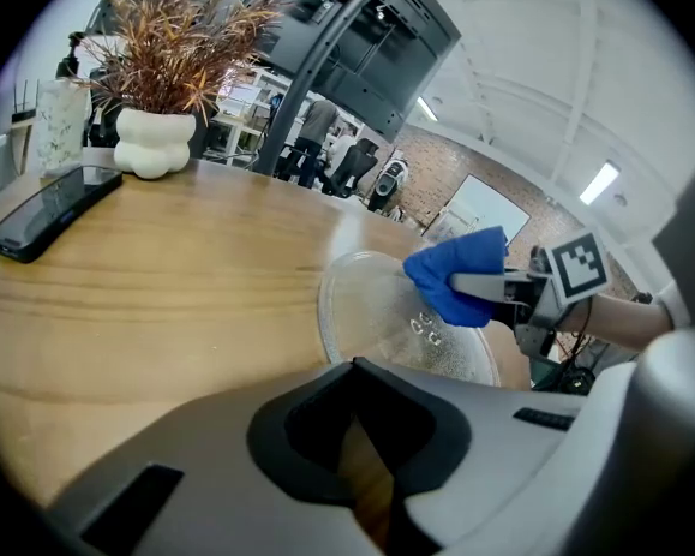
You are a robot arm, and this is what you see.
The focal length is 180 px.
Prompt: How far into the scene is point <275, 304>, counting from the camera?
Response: Approx. 13.3 cm

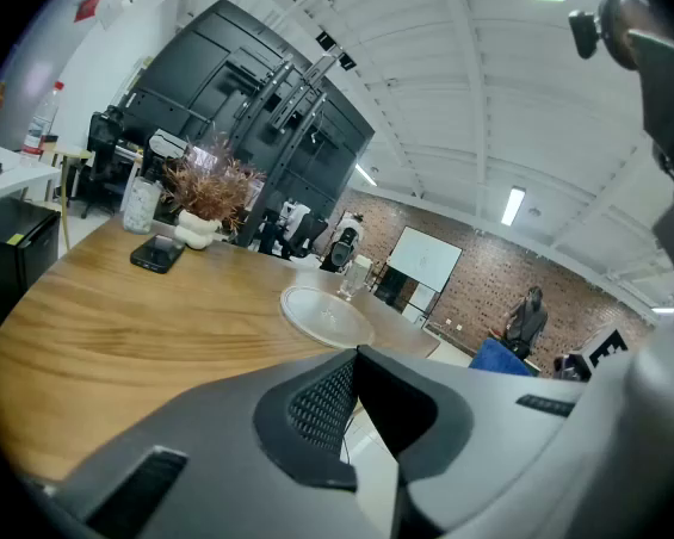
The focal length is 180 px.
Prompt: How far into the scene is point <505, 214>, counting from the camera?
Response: Approx. 213.1 cm

